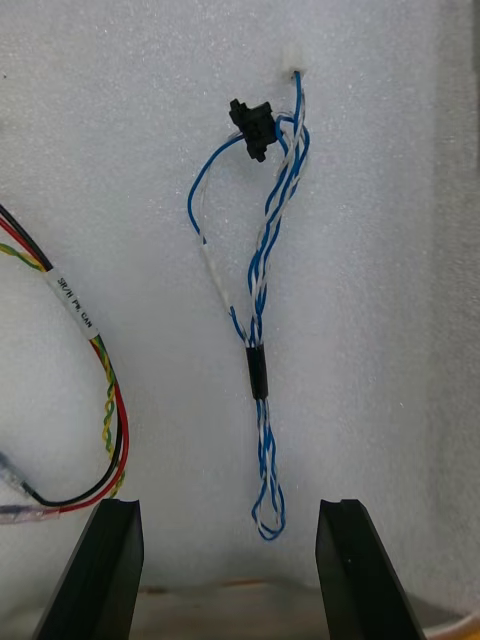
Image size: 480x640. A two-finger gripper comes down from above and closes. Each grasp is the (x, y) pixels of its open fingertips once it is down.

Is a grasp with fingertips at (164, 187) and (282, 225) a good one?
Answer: No

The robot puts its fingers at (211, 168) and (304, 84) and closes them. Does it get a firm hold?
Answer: Yes

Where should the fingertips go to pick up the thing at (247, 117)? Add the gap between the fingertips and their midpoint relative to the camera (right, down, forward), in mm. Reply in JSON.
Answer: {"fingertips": [[204, 159], [310, 91]], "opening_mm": 33, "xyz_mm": [7, -53, 107]}

